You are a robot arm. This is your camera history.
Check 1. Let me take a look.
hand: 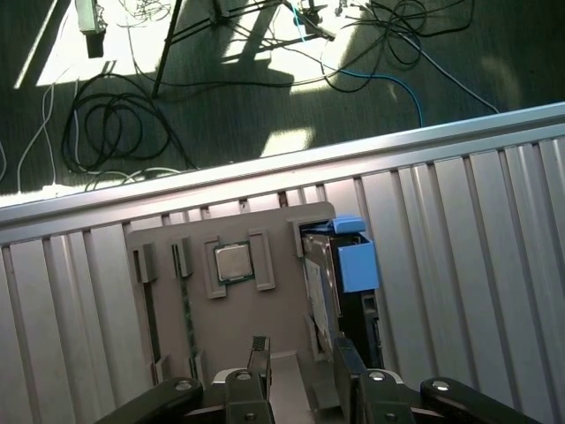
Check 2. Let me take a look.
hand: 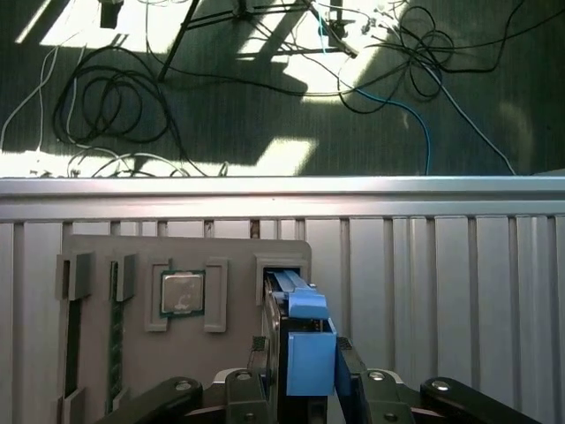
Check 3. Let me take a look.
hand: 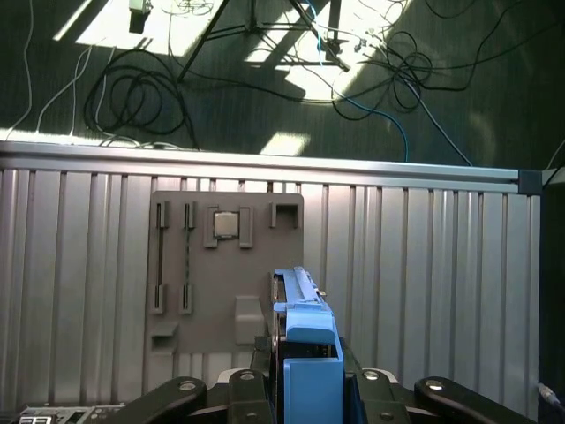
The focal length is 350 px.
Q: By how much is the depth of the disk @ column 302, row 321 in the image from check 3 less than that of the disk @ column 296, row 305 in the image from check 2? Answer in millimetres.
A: 34 millimetres.
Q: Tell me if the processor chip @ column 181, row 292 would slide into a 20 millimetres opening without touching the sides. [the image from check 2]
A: No.
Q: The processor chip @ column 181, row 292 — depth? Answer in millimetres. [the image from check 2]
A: About 284 millimetres.
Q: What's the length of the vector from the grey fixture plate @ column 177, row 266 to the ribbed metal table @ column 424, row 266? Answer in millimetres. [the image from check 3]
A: About 354 millimetres.
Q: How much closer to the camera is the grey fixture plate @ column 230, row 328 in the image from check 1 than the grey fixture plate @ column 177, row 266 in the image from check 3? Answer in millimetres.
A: 125 millimetres.
